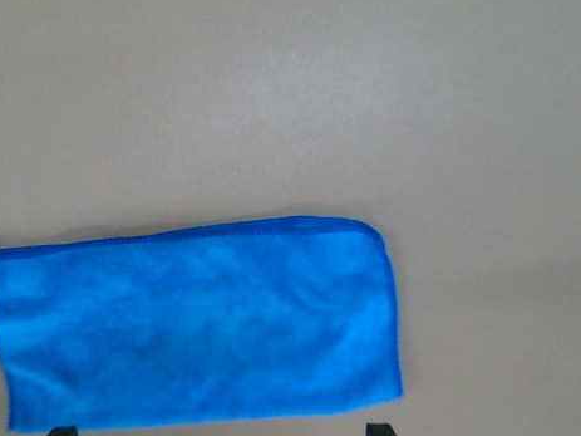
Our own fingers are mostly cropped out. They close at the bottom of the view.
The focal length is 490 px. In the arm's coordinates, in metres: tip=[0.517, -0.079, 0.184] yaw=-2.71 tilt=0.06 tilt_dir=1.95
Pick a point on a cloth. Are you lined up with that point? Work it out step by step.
Cloth: at (261, 318)
Where the gripper would land: (238, 294)
Gap right in the image ≈ 0.016 m
Gap up in the image ≈ -0.017 m
Image right, in the arm's axes = (cos(yaw), sin(yaw)) = (cos(-2.71), sin(-2.71)) = (-0.908, -0.418)
Image up, in the arm's axes = (-sin(yaw), cos(yaw)) = (0.418, -0.908)
Move = gap right * image right + gap up * image up = 0.016 * (-0.908, -0.418) + (-0.017) * (0.418, -0.908) = (-0.022, 0.009) m
New position = tip + move = (0.517, -0.079) + (-0.022, 0.009) = (0.495, -0.070) m
Distance to move = sqrt((-0.022)^2 + 0.009^2) = 0.024 m
Lined up (within 0.02 m)? 0.024 >= 0.02, so no
